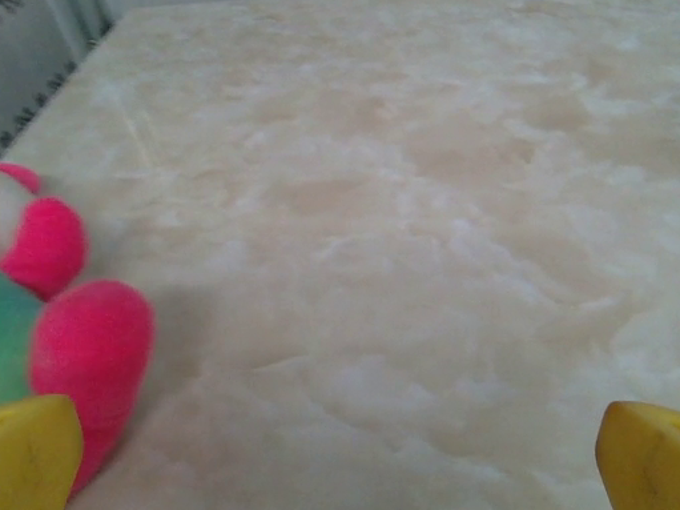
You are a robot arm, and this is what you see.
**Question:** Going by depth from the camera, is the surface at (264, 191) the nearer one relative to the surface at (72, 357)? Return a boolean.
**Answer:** false

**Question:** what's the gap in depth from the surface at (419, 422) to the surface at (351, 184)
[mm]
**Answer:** ~90 mm

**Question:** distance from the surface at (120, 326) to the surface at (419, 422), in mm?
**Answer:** ~107 mm

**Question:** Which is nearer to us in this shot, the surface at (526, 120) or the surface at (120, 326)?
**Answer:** the surface at (120, 326)

